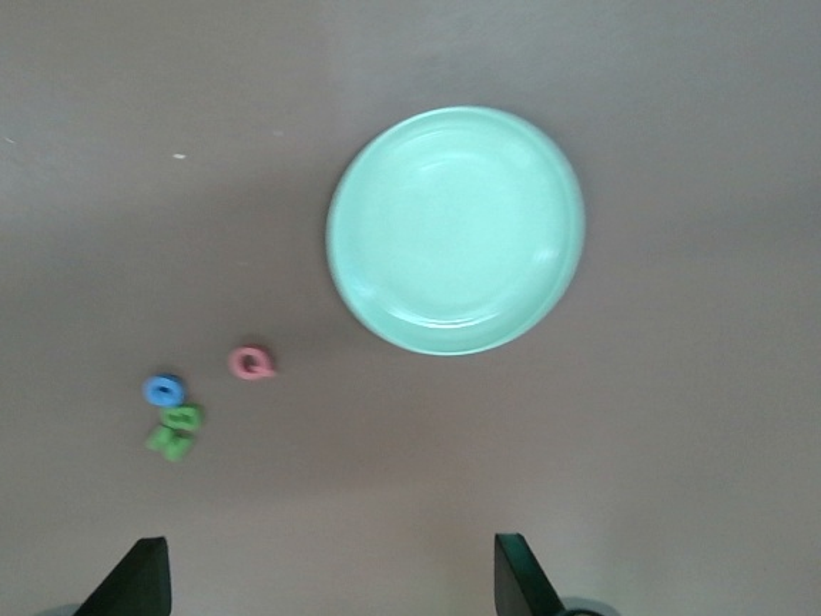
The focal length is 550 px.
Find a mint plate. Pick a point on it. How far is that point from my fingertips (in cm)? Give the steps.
Where the fingertips would meet: at (331, 545), depth: about 16.4 cm
Mint plate: at (458, 230), depth: about 45.6 cm
Forward = object depth - fingertip depth = 45.6 - 16.4 = 29.2 cm
Right of the fingertips: about 8.5 cm
Down from the fingertips: about -15.4 cm
Straight-line distance = sqrt(forward^2 + right^2 + down^2) = sqrt(29.2^2 + 8.5^2 + (-15.4)^2) = 34.1 cm
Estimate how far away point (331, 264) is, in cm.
47.1
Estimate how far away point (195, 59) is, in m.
0.412
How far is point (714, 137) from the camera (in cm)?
43.1
